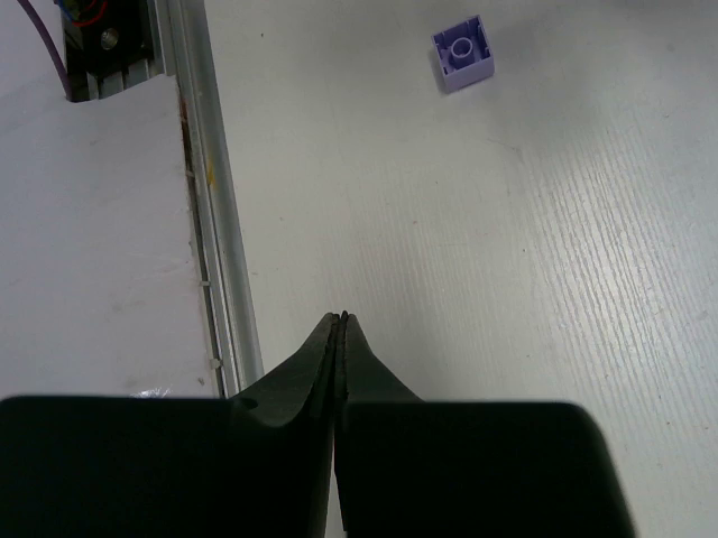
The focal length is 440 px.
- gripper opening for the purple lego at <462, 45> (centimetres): 3.2
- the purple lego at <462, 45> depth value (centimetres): 28.0
